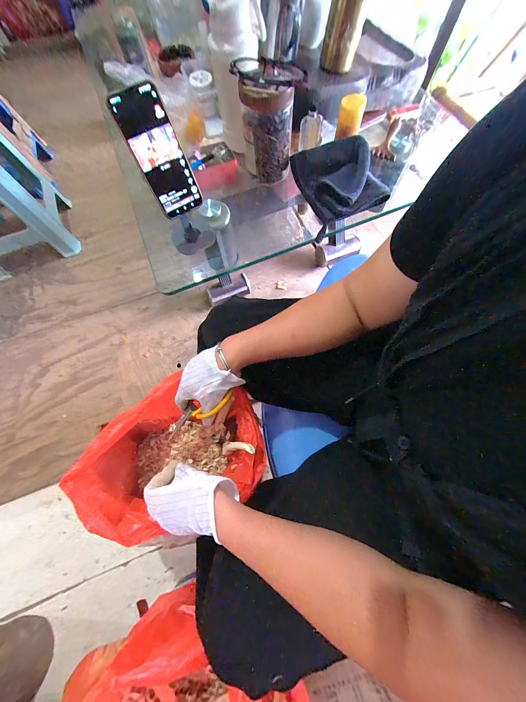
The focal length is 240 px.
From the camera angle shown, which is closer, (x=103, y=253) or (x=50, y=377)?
(x=50, y=377)

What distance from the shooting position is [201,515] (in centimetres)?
31.2

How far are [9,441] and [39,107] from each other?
1509 millimetres

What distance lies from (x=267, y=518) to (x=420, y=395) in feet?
0.994

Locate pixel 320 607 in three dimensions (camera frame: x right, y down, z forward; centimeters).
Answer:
(5.8, 25.8, 24.6)

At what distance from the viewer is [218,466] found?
1.555ft

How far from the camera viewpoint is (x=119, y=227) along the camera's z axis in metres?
1.090

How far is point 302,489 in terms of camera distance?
44.4cm

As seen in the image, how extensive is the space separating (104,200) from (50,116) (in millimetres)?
520

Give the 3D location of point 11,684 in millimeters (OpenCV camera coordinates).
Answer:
(-549, 729, 535)

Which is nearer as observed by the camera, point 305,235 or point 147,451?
point 147,451

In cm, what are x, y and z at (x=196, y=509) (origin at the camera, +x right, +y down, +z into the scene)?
(-8.5, 20.4, 31.4)

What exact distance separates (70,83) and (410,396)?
5.911 ft

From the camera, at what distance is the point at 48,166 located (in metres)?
1.256

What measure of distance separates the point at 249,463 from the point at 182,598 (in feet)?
1.163

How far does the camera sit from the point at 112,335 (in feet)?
3.065

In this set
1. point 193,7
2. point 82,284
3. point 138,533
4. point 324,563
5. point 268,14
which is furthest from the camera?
point 82,284

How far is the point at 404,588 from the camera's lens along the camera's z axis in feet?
0.789

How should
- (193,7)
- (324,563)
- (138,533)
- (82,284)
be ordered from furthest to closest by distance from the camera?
1. (82,284)
2. (193,7)
3. (138,533)
4. (324,563)

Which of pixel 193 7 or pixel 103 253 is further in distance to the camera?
pixel 103 253

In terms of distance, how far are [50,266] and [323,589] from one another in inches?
54.32

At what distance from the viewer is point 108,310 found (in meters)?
0.961

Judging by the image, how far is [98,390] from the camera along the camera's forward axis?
34.11 inches
